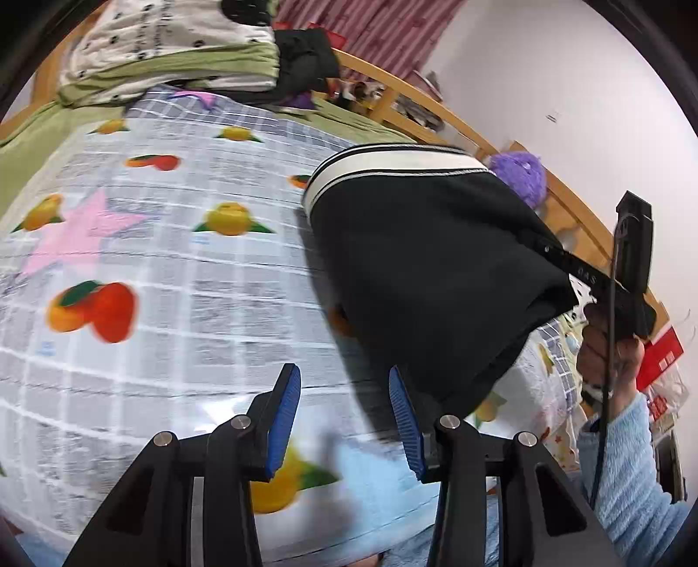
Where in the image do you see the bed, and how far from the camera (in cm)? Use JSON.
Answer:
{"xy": [131, 244], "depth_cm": 17.8}

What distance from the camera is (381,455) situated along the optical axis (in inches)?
6.84

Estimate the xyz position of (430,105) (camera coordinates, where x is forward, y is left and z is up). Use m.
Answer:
(0.924, -0.389, 0.892)

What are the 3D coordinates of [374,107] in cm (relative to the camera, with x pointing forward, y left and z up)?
(94.1, -12.9, 85.3)

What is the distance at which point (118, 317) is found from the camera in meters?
0.140

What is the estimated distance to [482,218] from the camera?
217 mm

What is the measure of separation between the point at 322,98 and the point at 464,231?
3.325 ft

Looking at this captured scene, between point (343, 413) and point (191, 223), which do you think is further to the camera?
point (191, 223)

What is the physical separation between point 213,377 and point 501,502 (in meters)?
0.167

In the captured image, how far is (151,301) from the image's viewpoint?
6.38 inches

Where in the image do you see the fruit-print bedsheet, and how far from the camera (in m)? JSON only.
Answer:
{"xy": [166, 279], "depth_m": 0.179}

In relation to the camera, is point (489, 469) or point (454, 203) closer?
point (489, 469)

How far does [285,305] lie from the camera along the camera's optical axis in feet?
0.724

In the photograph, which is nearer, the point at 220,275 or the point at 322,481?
the point at 322,481

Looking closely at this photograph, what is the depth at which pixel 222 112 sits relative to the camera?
43.3cm

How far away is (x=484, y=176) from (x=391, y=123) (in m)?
1.028

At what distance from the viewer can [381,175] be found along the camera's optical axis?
22.6 cm

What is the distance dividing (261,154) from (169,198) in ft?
0.635

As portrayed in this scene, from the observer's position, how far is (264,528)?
11.0 cm
